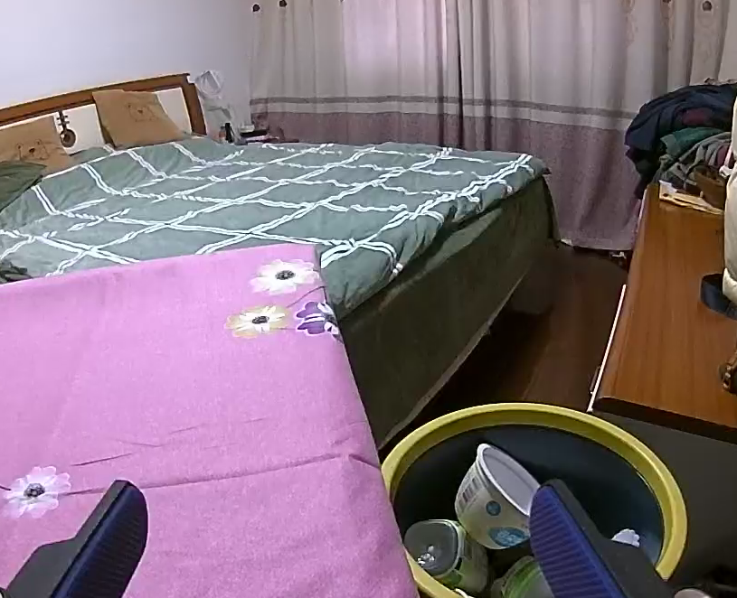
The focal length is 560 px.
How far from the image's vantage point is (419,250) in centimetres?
126.5

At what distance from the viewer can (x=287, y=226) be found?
4.748 ft

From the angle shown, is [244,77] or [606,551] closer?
[606,551]

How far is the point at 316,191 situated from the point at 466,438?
1442 millimetres

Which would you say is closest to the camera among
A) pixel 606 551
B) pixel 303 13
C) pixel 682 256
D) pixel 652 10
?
pixel 606 551

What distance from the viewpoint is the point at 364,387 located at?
1.08m

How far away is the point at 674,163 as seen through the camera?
1922mm

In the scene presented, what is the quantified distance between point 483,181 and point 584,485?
59.99 inches

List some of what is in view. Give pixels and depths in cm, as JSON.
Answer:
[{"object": "wooden desk", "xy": [668, 313], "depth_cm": 92.1}, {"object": "pink flowered cloth", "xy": [126, 404], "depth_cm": 40.7}, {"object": "white tub", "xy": [494, 490], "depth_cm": 40.3}]

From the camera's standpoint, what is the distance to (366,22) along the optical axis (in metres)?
3.13

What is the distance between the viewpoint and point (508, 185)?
1872mm

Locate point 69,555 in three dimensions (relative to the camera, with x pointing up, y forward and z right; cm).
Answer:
(-4.4, 7.9, -5.2)

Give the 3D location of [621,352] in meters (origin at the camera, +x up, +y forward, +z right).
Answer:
(-0.078, 0.805, 0.397)

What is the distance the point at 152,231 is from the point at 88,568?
5.107 ft

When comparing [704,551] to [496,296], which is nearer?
[704,551]

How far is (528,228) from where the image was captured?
200.0 cm

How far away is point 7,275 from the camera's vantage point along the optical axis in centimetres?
138.3

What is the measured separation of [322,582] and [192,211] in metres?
1.59
